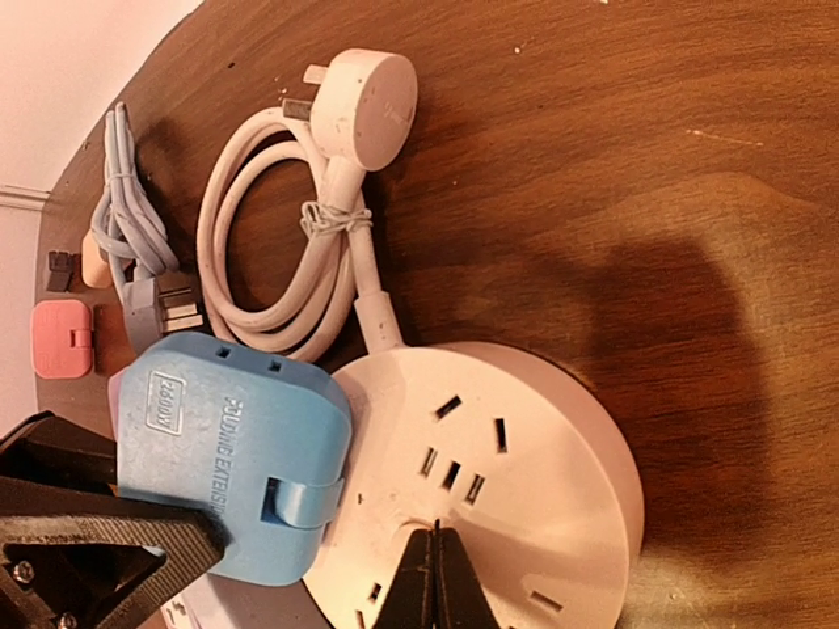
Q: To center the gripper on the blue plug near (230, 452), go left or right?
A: I'd say left.
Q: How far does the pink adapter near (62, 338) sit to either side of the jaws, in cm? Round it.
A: Should be 30 cm left.
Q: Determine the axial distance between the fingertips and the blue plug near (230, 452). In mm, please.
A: Around 8 mm to go.
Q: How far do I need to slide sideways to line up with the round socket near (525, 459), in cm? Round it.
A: 2 cm right, approximately.
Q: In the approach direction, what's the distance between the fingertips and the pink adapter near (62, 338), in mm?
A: Approximately 185 mm.
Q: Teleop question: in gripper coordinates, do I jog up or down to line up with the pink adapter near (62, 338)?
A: You'd move down.
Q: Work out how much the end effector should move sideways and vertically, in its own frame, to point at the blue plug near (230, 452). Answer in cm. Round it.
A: The gripper should go 5 cm left and 2 cm up.
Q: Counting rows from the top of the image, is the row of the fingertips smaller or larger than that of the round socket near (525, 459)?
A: The row number is larger for the fingertips.
